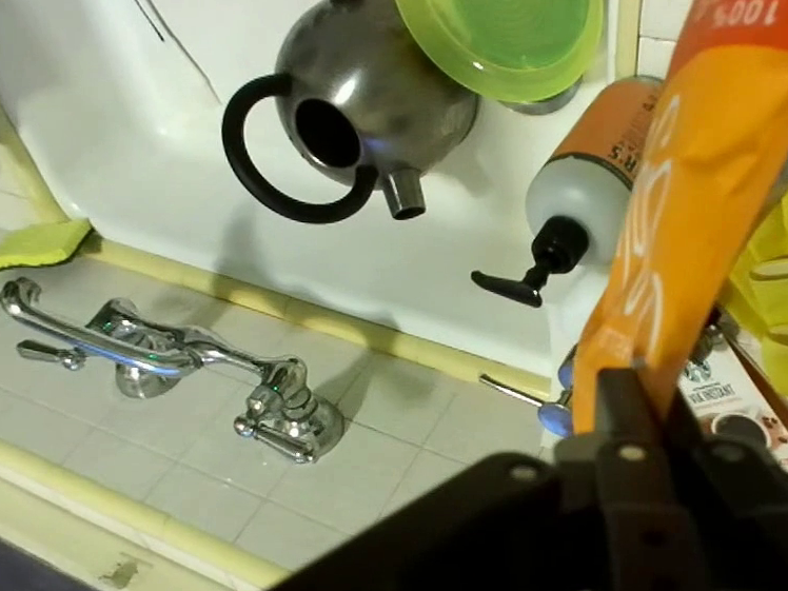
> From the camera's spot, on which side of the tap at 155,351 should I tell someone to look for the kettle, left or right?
right
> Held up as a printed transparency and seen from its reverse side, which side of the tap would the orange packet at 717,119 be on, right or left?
left
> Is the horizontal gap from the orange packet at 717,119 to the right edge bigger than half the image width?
no
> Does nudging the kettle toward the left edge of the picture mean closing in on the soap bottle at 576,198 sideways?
no
